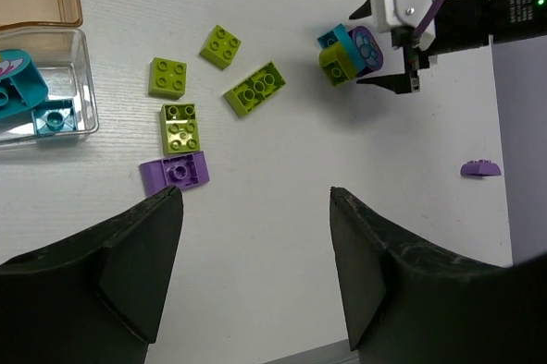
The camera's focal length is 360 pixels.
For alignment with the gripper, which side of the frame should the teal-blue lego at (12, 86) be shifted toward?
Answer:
right
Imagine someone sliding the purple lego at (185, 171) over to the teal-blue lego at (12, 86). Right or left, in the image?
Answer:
left
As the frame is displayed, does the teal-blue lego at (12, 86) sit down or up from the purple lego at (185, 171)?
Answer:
up
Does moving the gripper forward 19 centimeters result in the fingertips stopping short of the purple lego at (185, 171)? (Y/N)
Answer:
N
